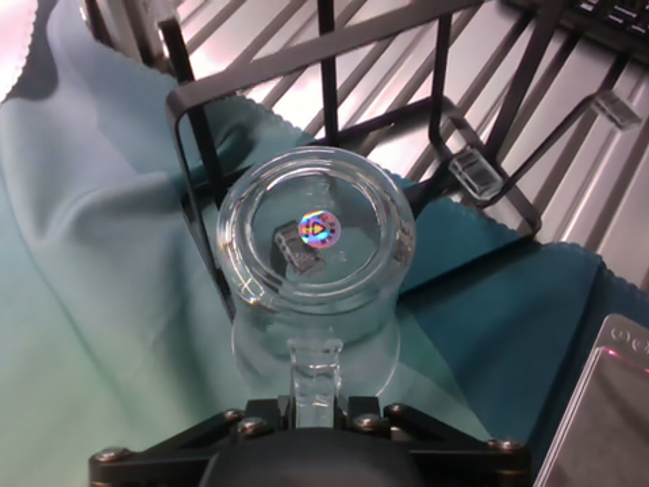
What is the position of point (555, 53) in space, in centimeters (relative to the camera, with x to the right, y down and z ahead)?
(17.7, -14.6, 47.1)

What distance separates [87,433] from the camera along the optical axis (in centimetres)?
32.7

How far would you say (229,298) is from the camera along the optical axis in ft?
1.193

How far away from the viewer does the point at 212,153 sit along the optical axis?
0.335m

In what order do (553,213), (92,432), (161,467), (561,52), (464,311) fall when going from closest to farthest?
1. (161,467)
2. (92,432)
3. (464,311)
4. (553,213)
5. (561,52)

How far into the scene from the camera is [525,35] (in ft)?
1.575

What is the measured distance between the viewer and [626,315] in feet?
1.193

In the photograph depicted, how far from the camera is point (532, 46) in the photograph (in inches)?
12.66

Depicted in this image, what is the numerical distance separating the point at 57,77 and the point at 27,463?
26.3cm

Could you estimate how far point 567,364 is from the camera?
344 mm

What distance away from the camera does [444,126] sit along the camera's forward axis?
0.432m

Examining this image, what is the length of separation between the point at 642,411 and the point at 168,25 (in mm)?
310

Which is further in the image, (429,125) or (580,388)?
(429,125)

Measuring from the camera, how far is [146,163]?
15.99 inches

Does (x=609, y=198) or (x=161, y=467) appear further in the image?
(x=609, y=198)

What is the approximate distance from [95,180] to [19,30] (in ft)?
0.413

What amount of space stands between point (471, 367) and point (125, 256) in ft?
0.684

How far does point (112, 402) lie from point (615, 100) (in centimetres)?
29.1

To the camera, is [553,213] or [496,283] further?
[553,213]

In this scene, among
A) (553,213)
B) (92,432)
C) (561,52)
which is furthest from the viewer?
(561,52)

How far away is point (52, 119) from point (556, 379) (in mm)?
361

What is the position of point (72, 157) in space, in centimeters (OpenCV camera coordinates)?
(-16.7, -5.7, 40.5)

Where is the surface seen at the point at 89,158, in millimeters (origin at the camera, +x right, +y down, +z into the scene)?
(-156, -56, 407)
